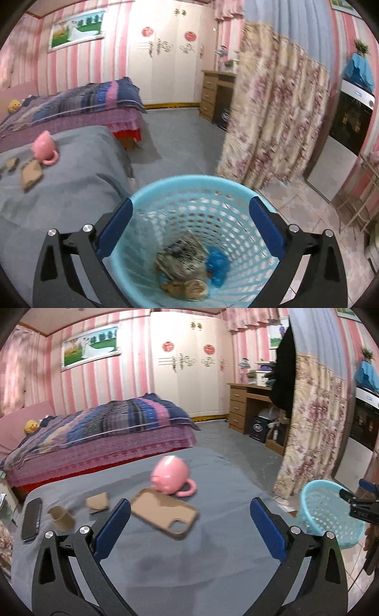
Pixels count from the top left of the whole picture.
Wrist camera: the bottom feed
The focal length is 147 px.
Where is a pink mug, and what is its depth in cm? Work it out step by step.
Location: (170, 477)
Opposite edges: (154, 467), (196, 486)
Size in the image = √((196 − 154)² + (486 − 467)²) = 46 px
True size ≈ 10.5 cm
Distance = focal length × true size ÷ size in the image = 147 × 10.5 ÷ 46 = 33.6 cm
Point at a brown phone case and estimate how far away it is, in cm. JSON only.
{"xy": [163, 511], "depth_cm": 28.3}
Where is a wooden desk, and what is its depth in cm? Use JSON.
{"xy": [246, 402], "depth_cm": 180.5}
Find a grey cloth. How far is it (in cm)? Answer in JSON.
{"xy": [212, 556], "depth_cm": 19.5}
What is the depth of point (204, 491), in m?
0.334
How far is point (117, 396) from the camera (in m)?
2.435
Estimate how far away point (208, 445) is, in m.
1.745
